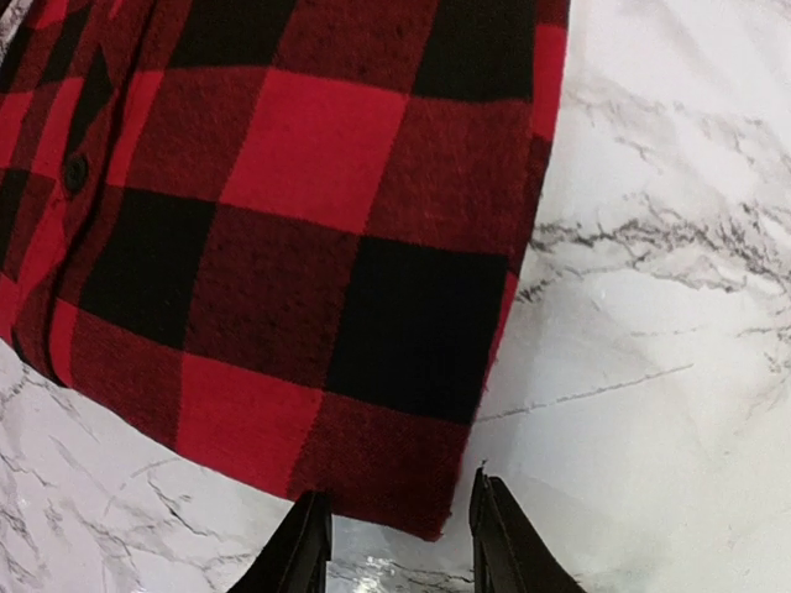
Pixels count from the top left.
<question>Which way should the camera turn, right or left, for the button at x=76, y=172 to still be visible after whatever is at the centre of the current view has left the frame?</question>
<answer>Left.</answer>
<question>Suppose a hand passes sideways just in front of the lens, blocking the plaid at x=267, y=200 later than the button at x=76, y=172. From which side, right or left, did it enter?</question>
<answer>Left.</answer>
